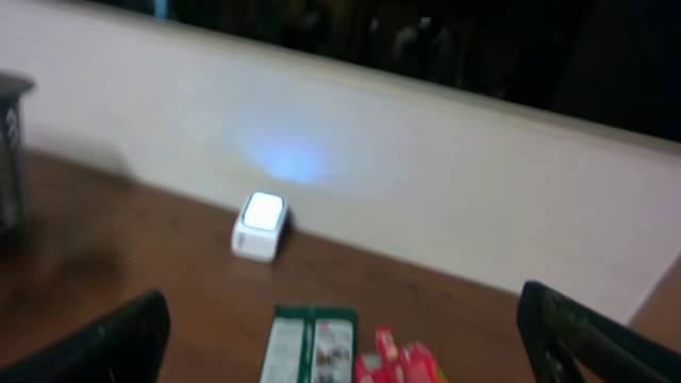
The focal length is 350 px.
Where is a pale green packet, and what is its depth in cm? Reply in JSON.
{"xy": [311, 352], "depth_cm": 51.4}
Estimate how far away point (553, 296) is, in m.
0.082
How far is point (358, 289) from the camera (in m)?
0.680
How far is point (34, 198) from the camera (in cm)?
74.5
